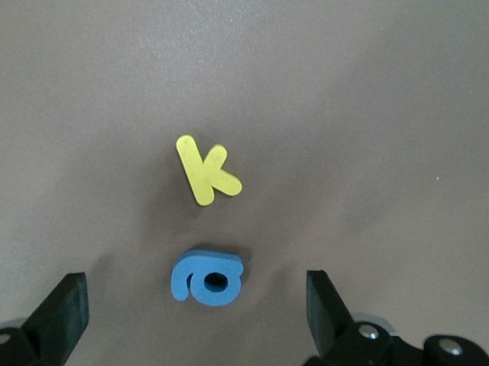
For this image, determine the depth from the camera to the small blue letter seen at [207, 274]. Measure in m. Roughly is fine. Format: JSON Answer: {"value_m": 0.17}
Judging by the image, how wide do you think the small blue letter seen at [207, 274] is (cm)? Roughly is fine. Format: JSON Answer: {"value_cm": 3}
